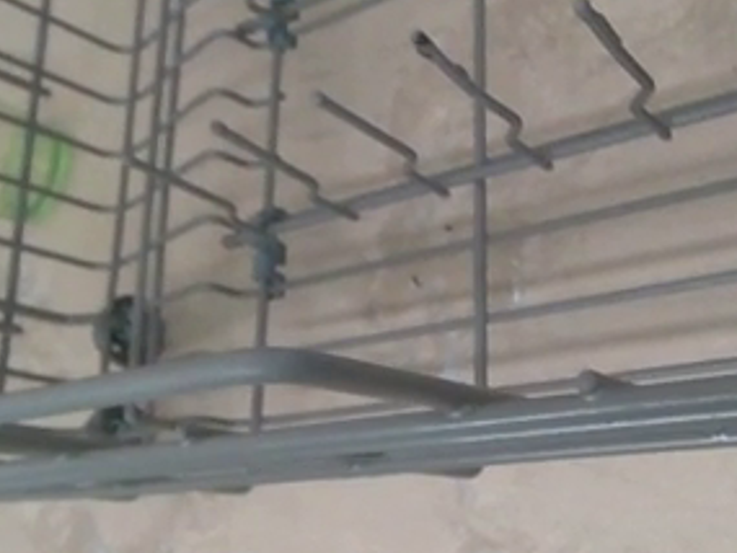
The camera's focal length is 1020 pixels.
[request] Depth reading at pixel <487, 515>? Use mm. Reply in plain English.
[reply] The depth at pixel <487, 515> is 368 millimetres.
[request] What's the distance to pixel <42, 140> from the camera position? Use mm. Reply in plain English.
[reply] The z-distance from the camera to pixel <42, 140> is 599 millimetres.
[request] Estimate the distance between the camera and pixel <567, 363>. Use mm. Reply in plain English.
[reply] In this image, the depth of pixel <567, 363> is roughly 362 millimetres.
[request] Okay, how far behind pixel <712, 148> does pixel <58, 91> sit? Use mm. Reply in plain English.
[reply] Relative to pixel <712, 148>, pixel <58, 91> is further back by 304 millimetres.
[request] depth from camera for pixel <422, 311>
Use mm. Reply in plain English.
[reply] Pixel <422, 311> sits 412 millimetres from the camera.
